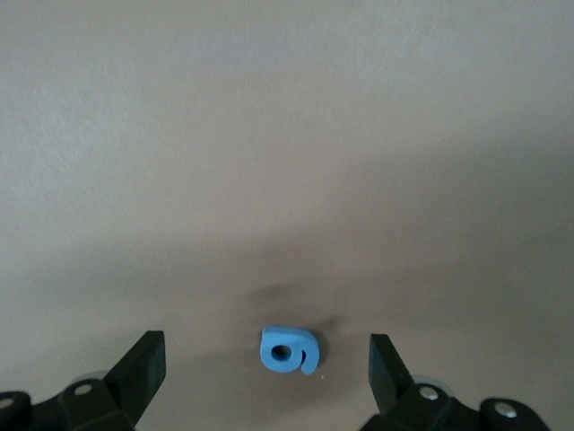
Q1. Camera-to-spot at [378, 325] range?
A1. ~0.194 metres

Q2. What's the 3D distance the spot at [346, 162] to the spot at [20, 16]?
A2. ~0.170 metres

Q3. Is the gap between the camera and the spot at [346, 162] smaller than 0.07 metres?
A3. no

